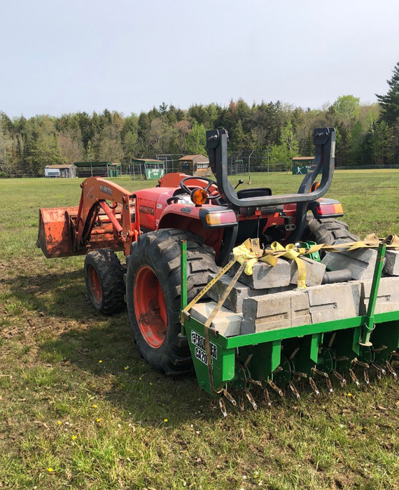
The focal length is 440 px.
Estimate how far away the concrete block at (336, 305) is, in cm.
315.0
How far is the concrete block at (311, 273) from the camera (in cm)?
334.8
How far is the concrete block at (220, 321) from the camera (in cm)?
310.2
